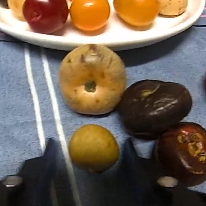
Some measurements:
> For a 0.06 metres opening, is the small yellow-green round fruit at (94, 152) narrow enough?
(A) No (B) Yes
(B)
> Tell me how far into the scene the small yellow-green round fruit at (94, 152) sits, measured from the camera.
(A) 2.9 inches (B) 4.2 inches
(B)
